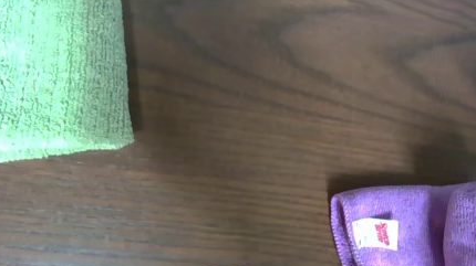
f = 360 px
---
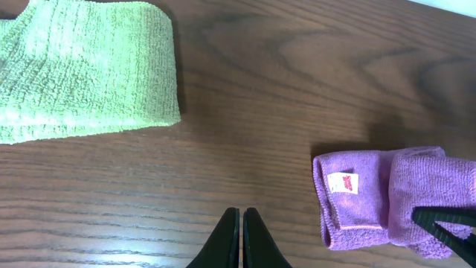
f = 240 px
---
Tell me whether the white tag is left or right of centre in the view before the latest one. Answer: right
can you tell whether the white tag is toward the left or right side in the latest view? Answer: right
